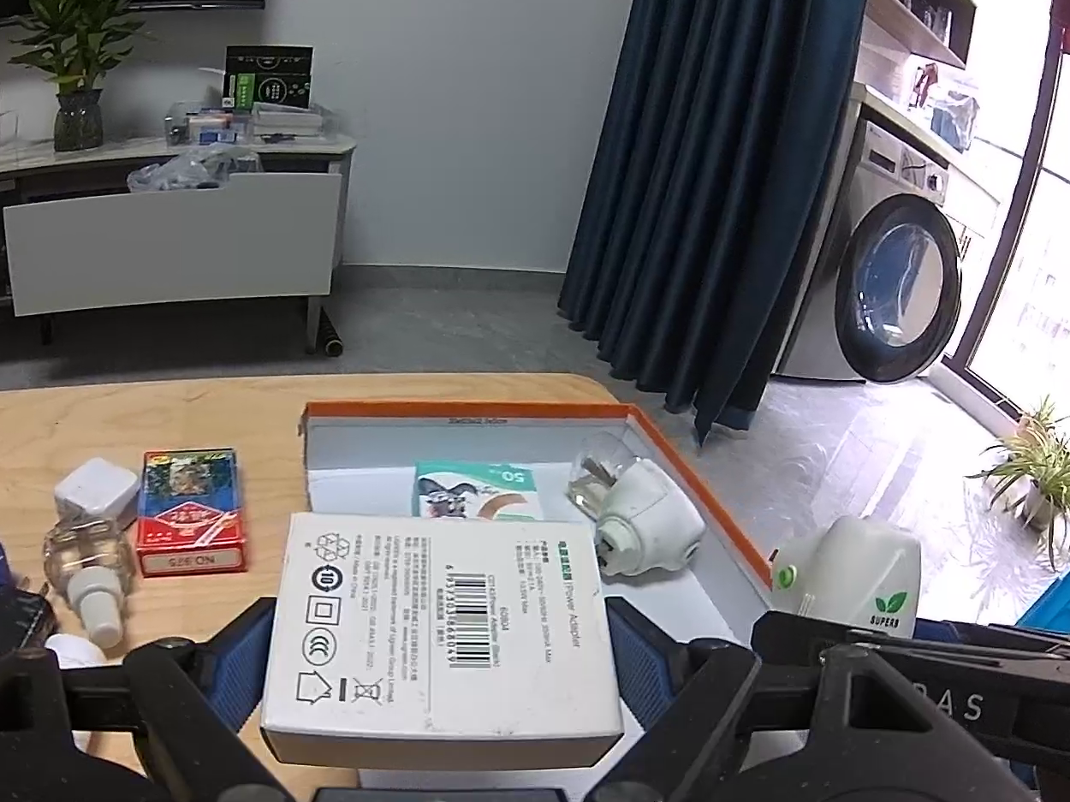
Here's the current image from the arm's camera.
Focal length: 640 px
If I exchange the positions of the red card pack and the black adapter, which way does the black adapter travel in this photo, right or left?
right

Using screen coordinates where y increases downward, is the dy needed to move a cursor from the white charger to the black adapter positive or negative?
positive

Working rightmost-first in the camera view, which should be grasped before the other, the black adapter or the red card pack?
the red card pack

